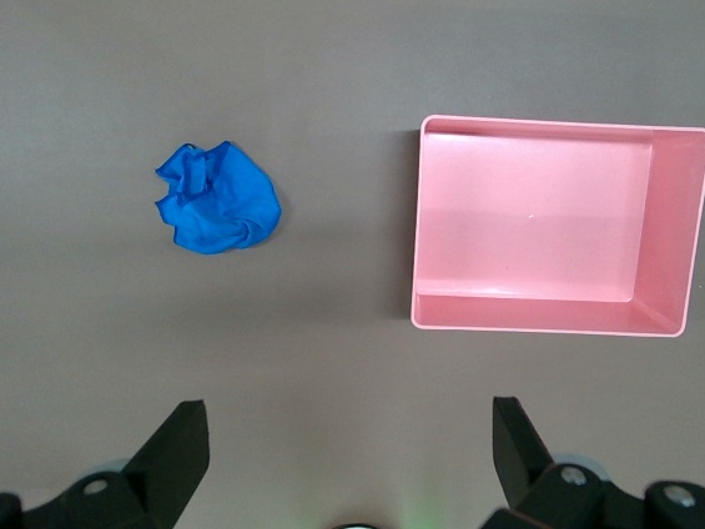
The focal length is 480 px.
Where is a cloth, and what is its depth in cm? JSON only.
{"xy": [220, 205], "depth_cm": 61.4}
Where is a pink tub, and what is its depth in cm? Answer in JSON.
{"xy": [558, 226], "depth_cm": 63.6}
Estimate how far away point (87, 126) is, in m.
0.62
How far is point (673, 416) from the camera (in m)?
0.69
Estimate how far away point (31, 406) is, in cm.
68.5
